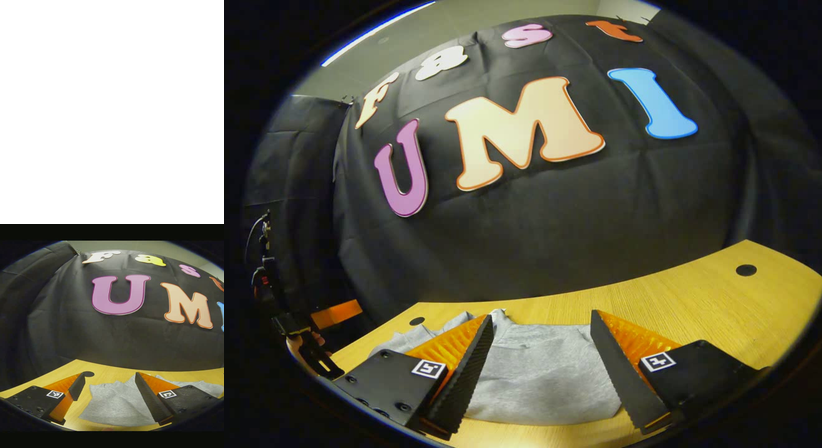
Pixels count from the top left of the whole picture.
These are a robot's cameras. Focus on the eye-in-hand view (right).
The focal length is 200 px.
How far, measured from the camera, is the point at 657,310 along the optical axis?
0.275 m

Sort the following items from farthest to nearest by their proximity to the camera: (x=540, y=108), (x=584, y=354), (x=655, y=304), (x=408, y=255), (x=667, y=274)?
(x=408, y=255) > (x=540, y=108) > (x=667, y=274) > (x=655, y=304) > (x=584, y=354)

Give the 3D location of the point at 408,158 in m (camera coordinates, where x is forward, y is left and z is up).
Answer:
(0.534, 0.372, 0.236)

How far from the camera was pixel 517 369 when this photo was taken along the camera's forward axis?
0.233m

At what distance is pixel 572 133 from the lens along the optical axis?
0.438 m

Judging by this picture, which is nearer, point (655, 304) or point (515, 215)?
point (655, 304)

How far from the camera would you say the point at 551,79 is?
42.8 centimetres

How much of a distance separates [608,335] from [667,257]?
18.01 inches

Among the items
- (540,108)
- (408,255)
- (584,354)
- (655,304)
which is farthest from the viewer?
(408,255)

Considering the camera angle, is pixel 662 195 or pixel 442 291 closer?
pixel 662 195

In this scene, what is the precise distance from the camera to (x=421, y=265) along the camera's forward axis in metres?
0.604

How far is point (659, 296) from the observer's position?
12.46 inches

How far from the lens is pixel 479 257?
0.548 meters

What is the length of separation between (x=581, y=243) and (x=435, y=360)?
44.3 cm

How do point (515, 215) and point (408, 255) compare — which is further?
point (408, 255)

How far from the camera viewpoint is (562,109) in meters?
0.435

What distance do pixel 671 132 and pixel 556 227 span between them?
0.436 metres

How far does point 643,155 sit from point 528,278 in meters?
0.474

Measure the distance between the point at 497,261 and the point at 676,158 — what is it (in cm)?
57.9

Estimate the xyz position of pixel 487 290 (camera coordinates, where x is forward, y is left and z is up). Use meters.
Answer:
(0.565, 0.108, -0.224)

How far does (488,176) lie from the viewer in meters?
0.497

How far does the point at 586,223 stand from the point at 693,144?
0.410 m

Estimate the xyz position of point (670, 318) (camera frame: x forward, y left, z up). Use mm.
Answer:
(233, -246, -183)
